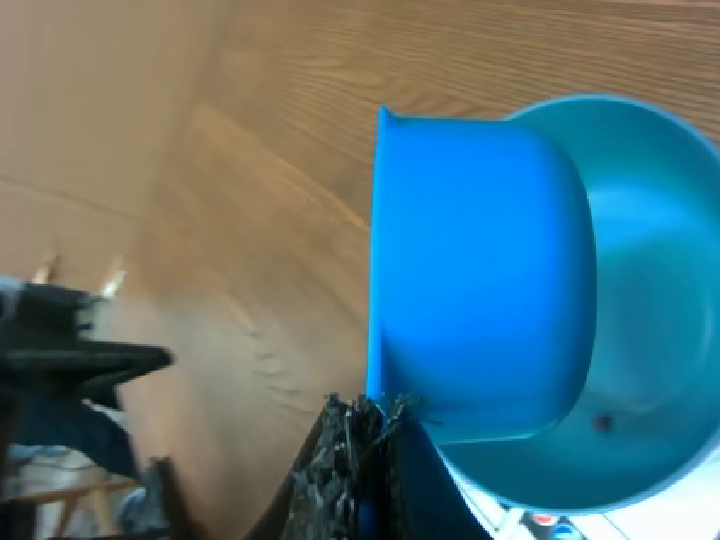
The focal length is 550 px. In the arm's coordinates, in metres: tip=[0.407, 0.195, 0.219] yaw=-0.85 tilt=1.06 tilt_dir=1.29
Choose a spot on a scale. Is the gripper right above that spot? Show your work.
Scale: pixel (691, 513)
Going straight down, the gripper lands at: (683, 451)
Gap right in the image: about -0.016 m
Gap up in the image: about -0.023 m
Image right, in the arm's axes = (cos(yaw), sin(yaw)) = (cos(-0.85), sin(-0.85)) = (0.660, -0.751)
Image up, in the arm's axes = (-sin(yaw), cos(yaw)) = (0.751, 0.660)
Move = gap right * image right + gap up * image up = -0.016 * (0.660, -0.751) + (-0.023) * (0.751, 0.660) = (-0.028, -0.003) m
New position = tip + move = (0.407, 0.195) + (-0.028, -0.003) = (0.379, 0.192) m
Distance to move = sqrt((-0.028)^2 + (-0.003)^2) = 0.028 m
Lined up (within 0.02 m)? 0.028 >= 0.02, so no
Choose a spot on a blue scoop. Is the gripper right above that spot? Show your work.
Blue scoop: pixel (499, 312)
Going straight down, the gripper lands at: (683, 451)
Gap right in the image: about 0.013 m (measured parallel to the ground, though from here the point appears left of the landing spot)
Gap up in the image: about 0.023 m
Image right, in the arm's axes = (cos(yaw), sin(yaw)) = (cos(-0.85), sin(-0.85)) = (0.660, -0.751)
Image up, in the arm's axes = (-sin(yaw), cos(yaw)) = (0.751, 0.660)
Move = gap right * image right + gap up * image up = 0.013 * (0.660, -0.751) + 0.023 * (0.751, 0.660) = (0.026, 0.005) m
New position = tip + move = (0.407, 0.195) + (0.026, 0.005) = (0.433, 0.200) m
Distance to move = sqrt(0.026^2 + 0.005^2) = 0.026 m
Lined up (within 0.02 m)? 0.026 >= 0.02, so no
